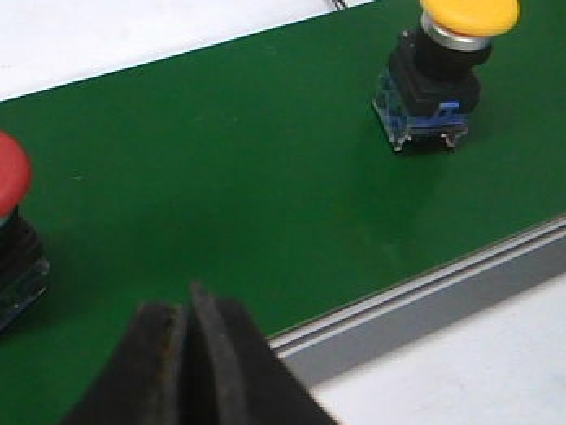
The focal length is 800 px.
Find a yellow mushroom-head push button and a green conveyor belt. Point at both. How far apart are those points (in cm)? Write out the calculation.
Yellow mushroom-head push button: pixel (430, 88), depth ≈ 31.9 cm
Green conveyor belt: pixel (235, 166), depth ≈ 33.8 cm
Offset in the image plane ≈ 8.3 cm
Depth offset = 33.8 − 31.9 = 1.9 cm
Distance = √(offset in the image plane² + depth offset²) = √(8.3² + 1.9²) = 8.5 cm
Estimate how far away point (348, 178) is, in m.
0.339
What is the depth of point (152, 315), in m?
0.112
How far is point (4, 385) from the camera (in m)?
0.268
